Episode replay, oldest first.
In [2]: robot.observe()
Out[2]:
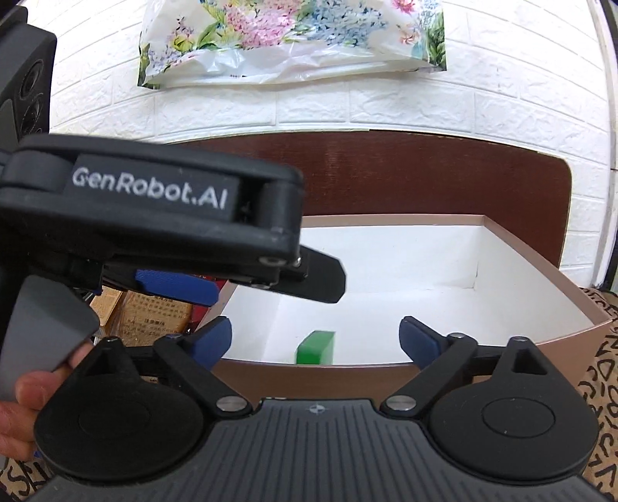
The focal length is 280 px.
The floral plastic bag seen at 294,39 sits 301mm from the camera.
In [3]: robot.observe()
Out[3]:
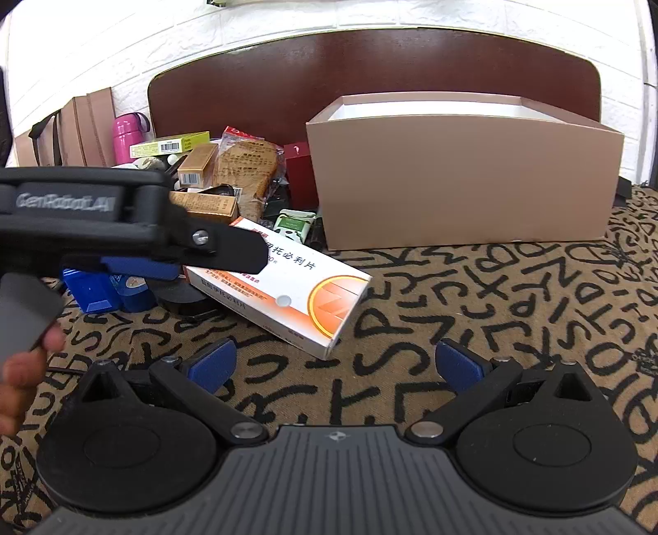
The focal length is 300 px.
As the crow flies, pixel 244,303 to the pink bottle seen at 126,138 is 520mm.
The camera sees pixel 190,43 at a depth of 404mm.
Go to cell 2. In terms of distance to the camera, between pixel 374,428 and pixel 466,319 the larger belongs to pixel 466,319.
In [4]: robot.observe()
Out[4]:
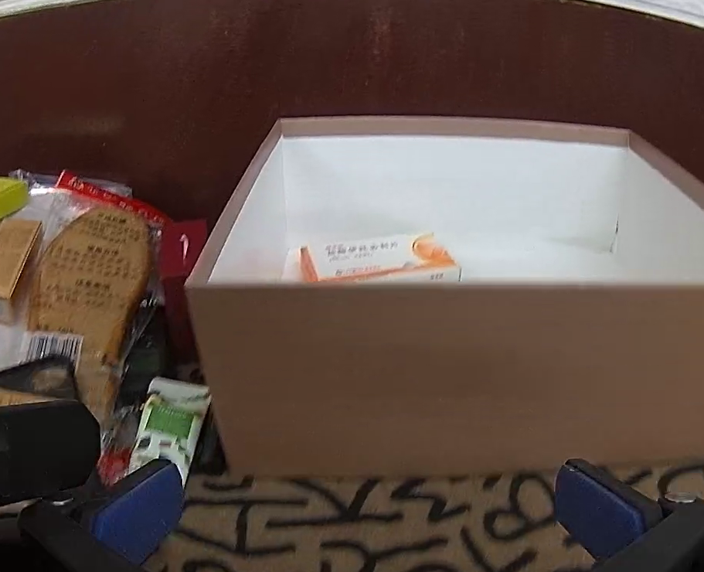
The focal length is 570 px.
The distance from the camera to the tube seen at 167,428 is 291mm.
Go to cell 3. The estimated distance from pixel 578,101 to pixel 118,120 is 859mm.
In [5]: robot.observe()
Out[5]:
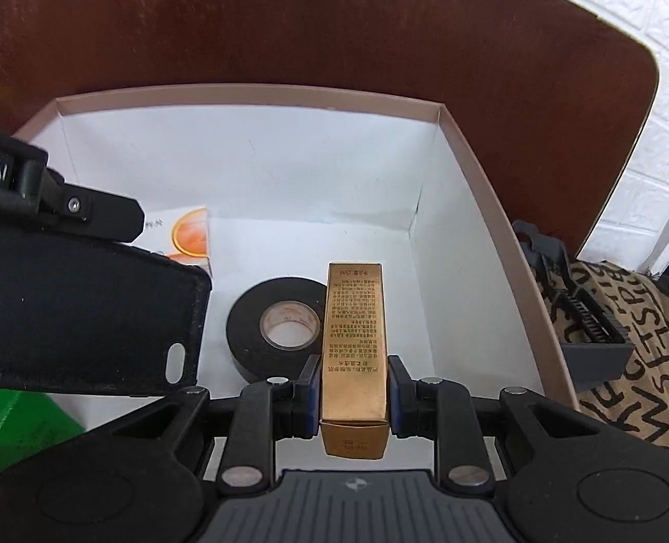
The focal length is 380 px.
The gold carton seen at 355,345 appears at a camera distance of 125mm.
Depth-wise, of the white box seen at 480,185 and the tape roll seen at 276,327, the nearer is the white box.
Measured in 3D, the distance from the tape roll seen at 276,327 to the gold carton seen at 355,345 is 111mm.
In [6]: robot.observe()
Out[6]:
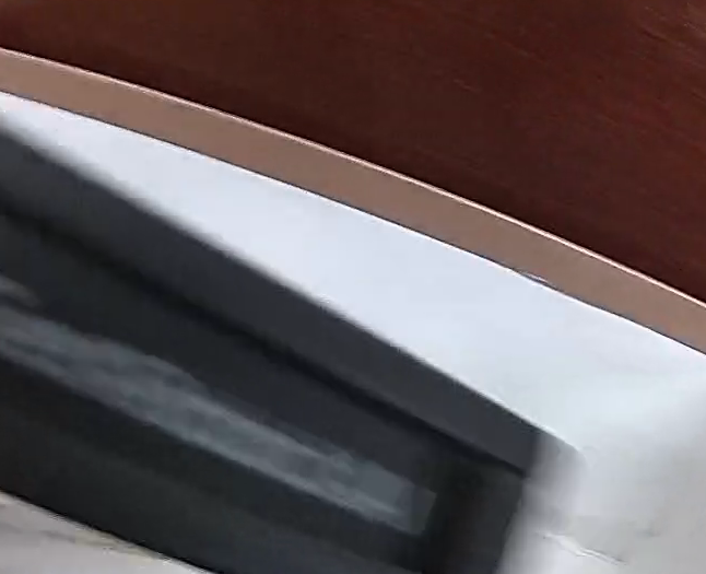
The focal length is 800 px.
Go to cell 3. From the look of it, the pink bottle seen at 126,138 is 452mm from the camera.
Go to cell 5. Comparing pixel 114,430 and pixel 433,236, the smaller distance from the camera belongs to pixel 114,430.
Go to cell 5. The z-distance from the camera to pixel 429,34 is 217mm.
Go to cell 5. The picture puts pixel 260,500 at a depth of 52mm.
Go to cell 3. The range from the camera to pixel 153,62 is 418mm.
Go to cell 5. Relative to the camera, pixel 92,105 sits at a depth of 229mm.
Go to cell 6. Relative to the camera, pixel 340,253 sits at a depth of 267mm.
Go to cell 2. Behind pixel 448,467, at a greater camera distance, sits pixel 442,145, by 308mm.
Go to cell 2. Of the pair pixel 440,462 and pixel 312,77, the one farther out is pixel 312,77.
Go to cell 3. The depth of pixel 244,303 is 179mm.
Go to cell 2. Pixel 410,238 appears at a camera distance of 377mm.
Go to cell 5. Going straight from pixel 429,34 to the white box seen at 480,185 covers 120mm.
